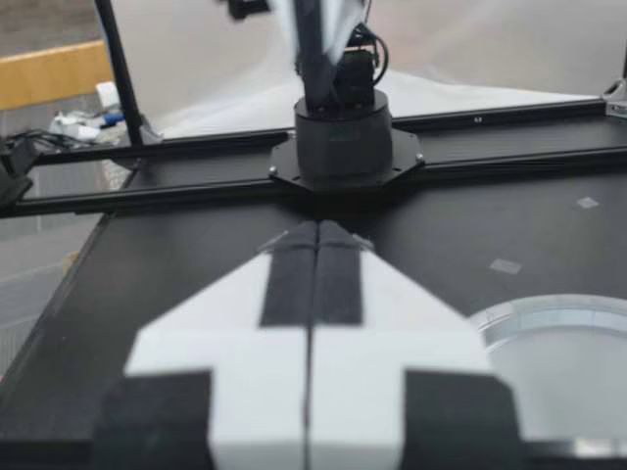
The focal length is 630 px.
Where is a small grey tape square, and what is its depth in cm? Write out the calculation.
Position in the image: (506, 266)
Edges: (492, 263), (520, 270)
Span in the image = sqrt((520 - 492)^2 + (270 - 263)^2) = 29 px
Physical span ≈ 2.9 cm
Distance from the camera = focal length * physical span / span in the image = 630 * 2.9 / 29 = 63.0 cm
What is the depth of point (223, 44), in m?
1.09
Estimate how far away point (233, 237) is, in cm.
75.2
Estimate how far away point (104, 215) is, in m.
0.85
